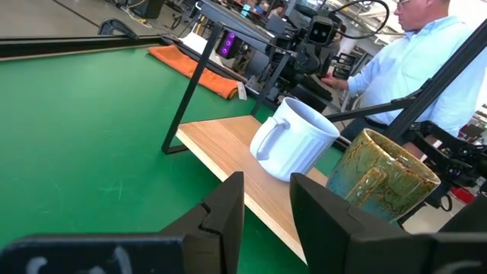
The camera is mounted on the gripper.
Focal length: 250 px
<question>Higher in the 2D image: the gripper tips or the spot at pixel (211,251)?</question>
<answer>The gripper tips</answer>
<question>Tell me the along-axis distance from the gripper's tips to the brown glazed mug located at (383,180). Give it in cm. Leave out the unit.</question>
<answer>13.0</answer>
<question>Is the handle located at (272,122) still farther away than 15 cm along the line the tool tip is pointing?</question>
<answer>Yes</answer>
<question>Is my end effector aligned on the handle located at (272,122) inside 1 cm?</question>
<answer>No</answer>
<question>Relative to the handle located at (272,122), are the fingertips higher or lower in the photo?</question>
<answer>Lower</answer>
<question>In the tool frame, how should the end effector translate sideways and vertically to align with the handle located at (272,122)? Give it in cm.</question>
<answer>2.1 right / 2.6 down</answer>
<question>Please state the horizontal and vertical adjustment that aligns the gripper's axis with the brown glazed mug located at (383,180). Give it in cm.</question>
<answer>13.3 right / 7.1 down</answer>
